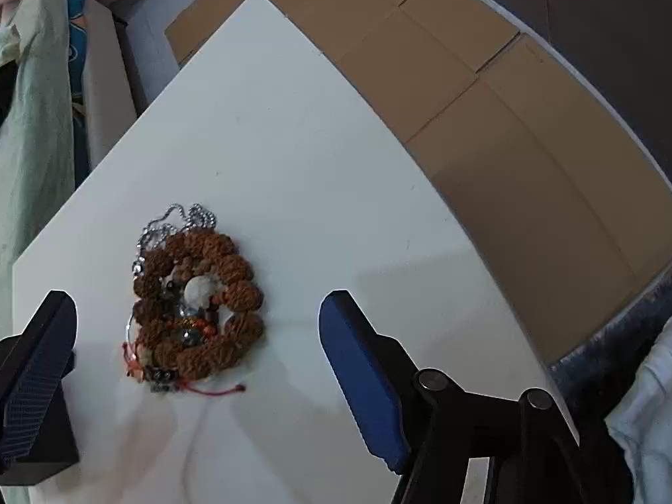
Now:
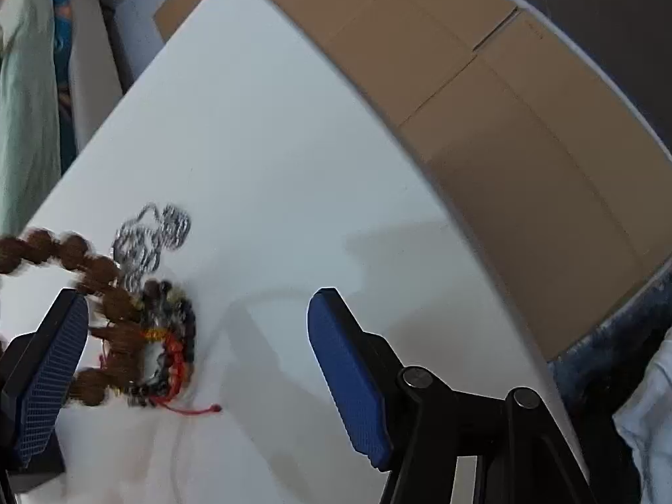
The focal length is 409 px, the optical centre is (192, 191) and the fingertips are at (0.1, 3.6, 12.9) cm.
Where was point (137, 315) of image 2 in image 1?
[162, 305]
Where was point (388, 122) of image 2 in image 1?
[399, 139]
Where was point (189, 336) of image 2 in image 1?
[214, 323]
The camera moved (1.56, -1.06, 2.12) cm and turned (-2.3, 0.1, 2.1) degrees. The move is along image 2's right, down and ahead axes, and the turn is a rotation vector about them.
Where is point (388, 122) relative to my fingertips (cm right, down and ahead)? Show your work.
In image 1: (399, 139)
Lens distortion: too large to triangulate
Depth ≈ 16.6 cm
Right of the camera ≈ 8.8 cm
Down from the camera ≈ -3.1 cm
From the fingertips = (right, down, depth) - fingertips = (8.8, -3.1, 16.6) - (0.1, 3.6, 12.9) = (8.7, -6.7, 3.7) cm
Between the fingers? no
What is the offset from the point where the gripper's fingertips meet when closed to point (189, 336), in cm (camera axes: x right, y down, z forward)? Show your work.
In image 1: (214, 323)
Lens distortion: small
Without the rotation = (214, 323) rotated by (2.3, -0.1, -2.1) degrees = (217, 304)
Disparity in y = 304 - 336 = -32 px
Pixels from centre = 304 - 191 = 113 px
Depth = (focal length × move down - pixels from centre × move ahead) / disparity = (409 × (-1.06) - 113 × 2.12) / (-32) = (-433.54 - 239.56) / (-32) = -673.1 / (-32) = 21.0 cm
Right of the camera ≈ -0.2 cm
Down from the camera ≈ 7.8 cm
From the fingertips = (right, down, depth) - fingertips = (-0.2, 7.8, 21.0) - (0.1, 3.6, 12.9) = (-0.3, 4.2, 8.1) cm
Between the fingers? no
